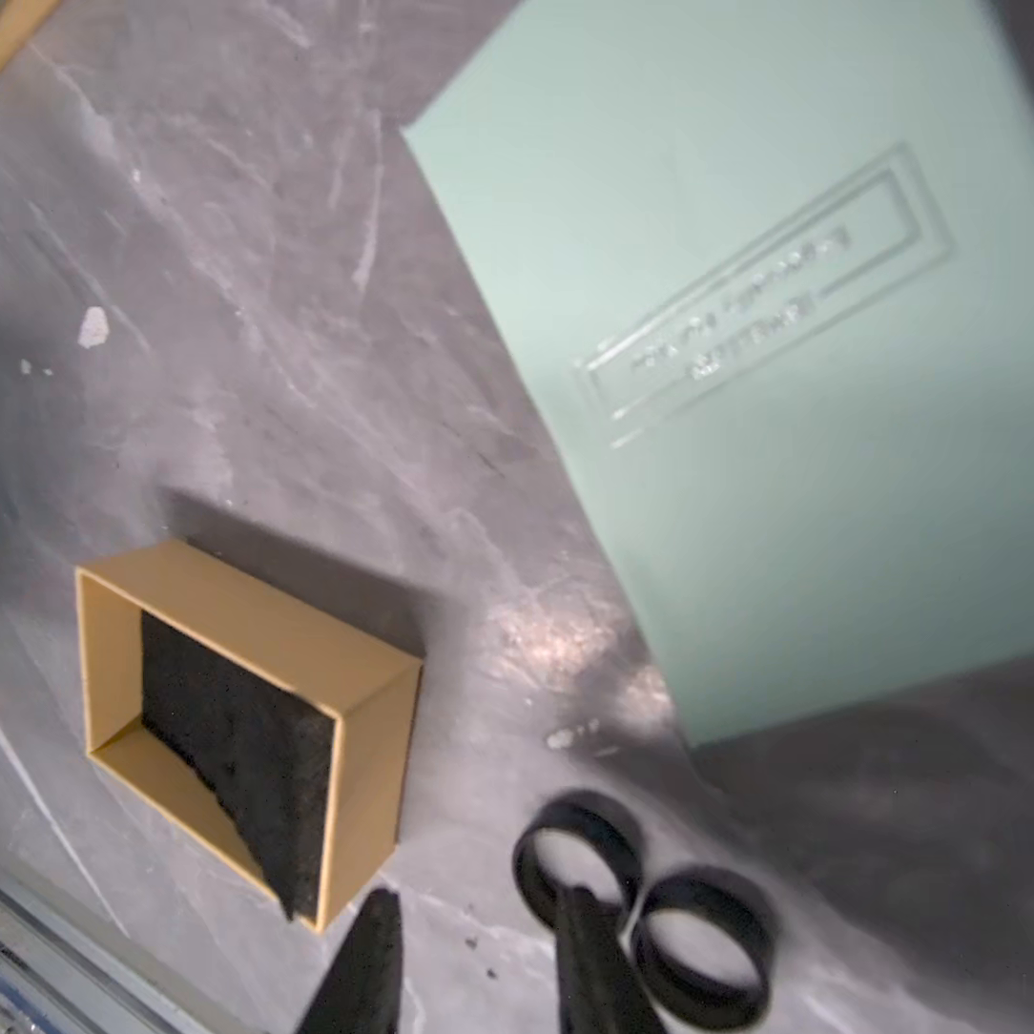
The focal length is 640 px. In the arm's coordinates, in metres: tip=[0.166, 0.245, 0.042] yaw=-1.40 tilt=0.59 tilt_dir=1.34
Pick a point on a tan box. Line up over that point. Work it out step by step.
Tan box: at (294, 646)
Spot straight below the gripper: (553, 806)
Error right in the picture ≈ -0.048 m
Error up in the picture ≈ 0.026 m
Picture right, in the arm's axes = (cos(yaw), sin(yaw)) = (cos(-1.40), sin(-1.40)) = (0.170, -0.985)
Picture up, in the arm's axes = (-sin(yaw), cos(yaw)) = (0.985, 0.170)
Move = error right × picture right + error up × picture up = -0.048 × (0.170, -0.985) + 0.026 × (0.985, 0.170) = (0.017, 0.052) m
Target = tip + move = (0.166, 0.245) + (0.017, 0.052) = (0.183, 0.297) m
Distance to move = √(0.017² + 0.052²) = 0.055 m
Lined up to begin with (within 0.02 m)? 0.055 ≥ 0.02, so no
